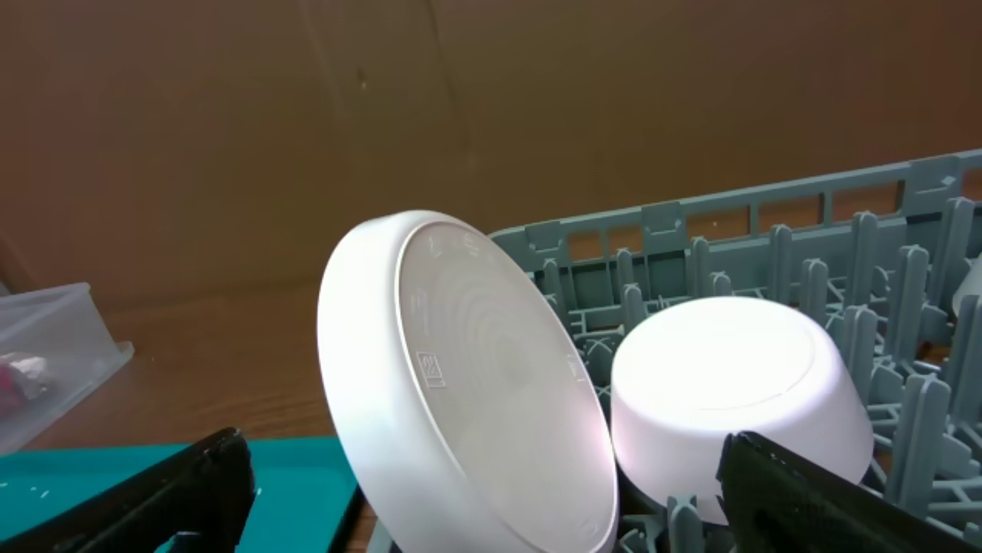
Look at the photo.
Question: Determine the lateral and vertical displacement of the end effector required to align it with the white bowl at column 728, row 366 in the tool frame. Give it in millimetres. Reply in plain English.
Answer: The sideways and vertical offset from the gripper's axis to the white bowl at column 728, row 366 is 106 millimetres to the right and 57 millimetres down.

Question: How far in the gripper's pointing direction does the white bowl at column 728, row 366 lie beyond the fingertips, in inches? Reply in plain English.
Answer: In the gripper's forward direction, the gap from the tips to the white bowl at column 728, row 366 measures 4.4 inches.

